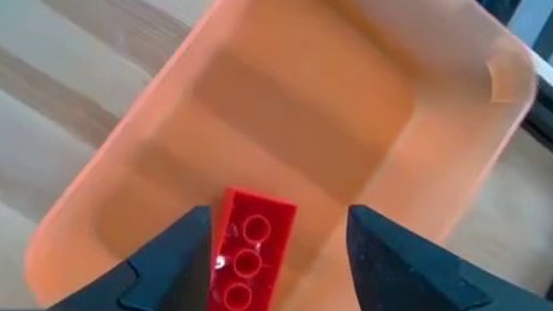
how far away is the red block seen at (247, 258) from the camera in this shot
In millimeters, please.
202 millimetres
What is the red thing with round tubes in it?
It is a toy building brick, seen from its hollow underside.
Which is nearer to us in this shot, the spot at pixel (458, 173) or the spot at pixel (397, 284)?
The spot at pixel (397, 284)
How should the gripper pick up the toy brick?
Pinch it by its opposite long sides.
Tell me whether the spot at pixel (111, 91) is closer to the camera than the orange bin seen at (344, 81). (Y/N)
Y
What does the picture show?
Two dark gripper fingers are over an orange bin with a red toy brick inside it.
